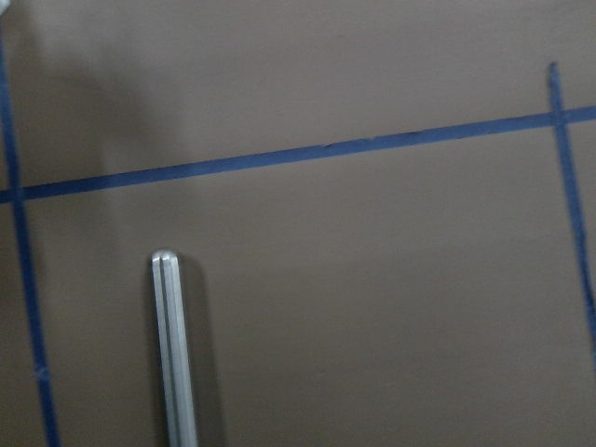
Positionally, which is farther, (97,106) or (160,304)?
(97,106)

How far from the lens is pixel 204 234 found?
12.40 inches

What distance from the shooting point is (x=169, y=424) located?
11.66 inches

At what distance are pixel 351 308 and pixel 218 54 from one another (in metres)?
0.21

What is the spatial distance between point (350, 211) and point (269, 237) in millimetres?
61

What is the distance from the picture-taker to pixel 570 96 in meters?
0.30

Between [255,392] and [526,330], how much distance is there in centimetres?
19.7

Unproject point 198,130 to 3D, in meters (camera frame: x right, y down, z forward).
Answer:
(-0.073, -0.069, 0.316)

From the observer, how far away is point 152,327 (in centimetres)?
31.6

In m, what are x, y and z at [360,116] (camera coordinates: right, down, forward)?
(0.045, -0.078, 0.311)

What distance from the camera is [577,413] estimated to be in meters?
0.30

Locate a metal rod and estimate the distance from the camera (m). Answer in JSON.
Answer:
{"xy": [173, 345], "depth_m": 0.298}

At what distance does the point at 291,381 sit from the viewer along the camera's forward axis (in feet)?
1.02

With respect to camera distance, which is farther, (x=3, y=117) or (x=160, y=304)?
(x=3, y=117)

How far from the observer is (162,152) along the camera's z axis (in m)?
0.32

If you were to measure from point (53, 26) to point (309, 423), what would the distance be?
348 mm

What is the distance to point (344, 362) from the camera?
309 millimetres
